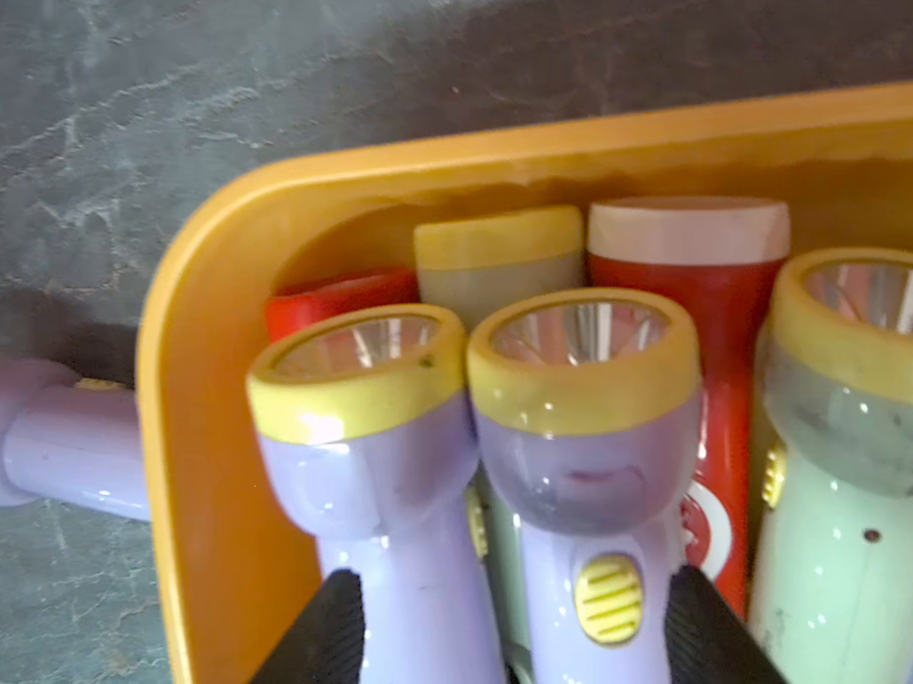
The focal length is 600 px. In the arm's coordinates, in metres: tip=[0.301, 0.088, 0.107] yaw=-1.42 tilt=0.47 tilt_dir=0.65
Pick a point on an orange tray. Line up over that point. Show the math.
Orange tray: pixel (217, 263)
Where the gripper would land: (537, 543)
Offset right in the picture ≈ -0.082 m
Offset up in the picture ≈ 0.049 m
Picture right, in the arm's axes = (cos(yaw), sin(yaw)) = (cos(-1.42), sin(-1.42)) = (0.150, -0.989)
Picture up, in the arm's axes = (-sin(yaw), cos(yaw)) = (0.989, 0.150)
Move = offset right · picture right + offset up · picture up = -0.082 · (0.150, -0.989) + 0.049 · (0.989, 0.150) = (0.036, 0.088) m
Target = tip + move = (0.301, 0.088) + (0.036, 0.088) = (0.337, 0.176) m
Distance to move = √(0.036² + 0.088²) = 0.095 m
Lined up before moving (within 0.02 m)? 0.095 ≥ 0.02, so no
